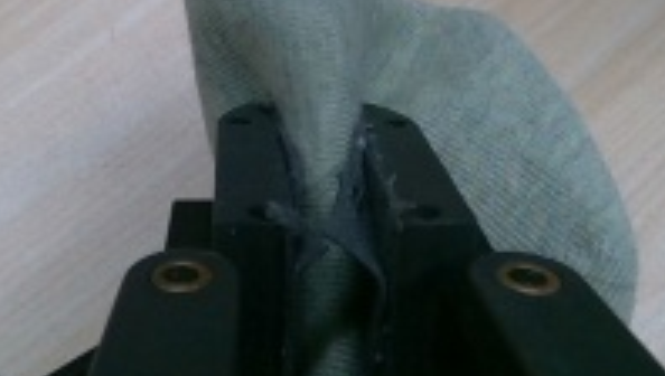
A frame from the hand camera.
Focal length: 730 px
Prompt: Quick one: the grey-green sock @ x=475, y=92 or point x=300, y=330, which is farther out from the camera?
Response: That would be the grey-green sock @ x=475, y=92.

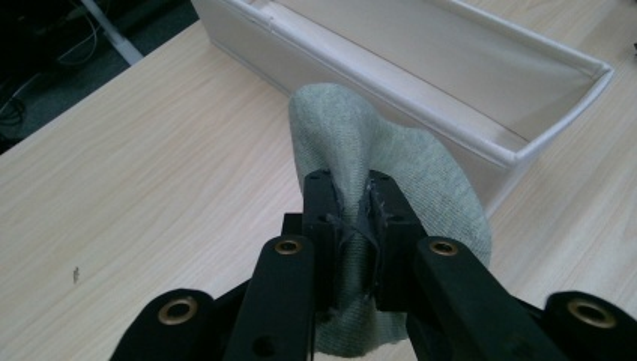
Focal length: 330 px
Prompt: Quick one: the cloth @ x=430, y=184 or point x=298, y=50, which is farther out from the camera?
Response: That would be point x=298, y=50.

